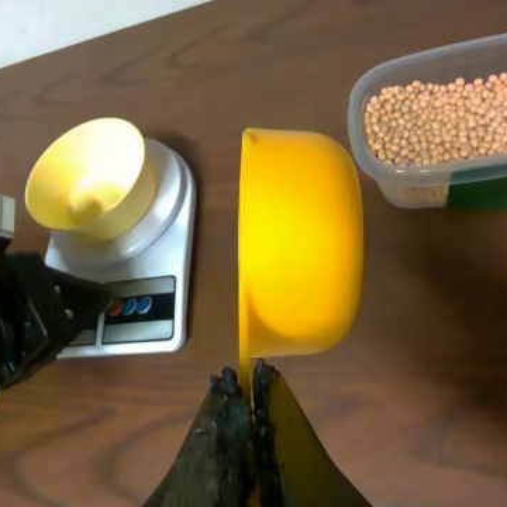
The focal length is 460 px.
> If a grasp were aimed at the exact centre of this view, on which side of the gripper would the scale at column 137, row 262 be, right or left?
Left
> If I flick the scale at column 137, row 262 sideways toward whichever left-or-right border of the image is farthest, does it go right or left?
Right
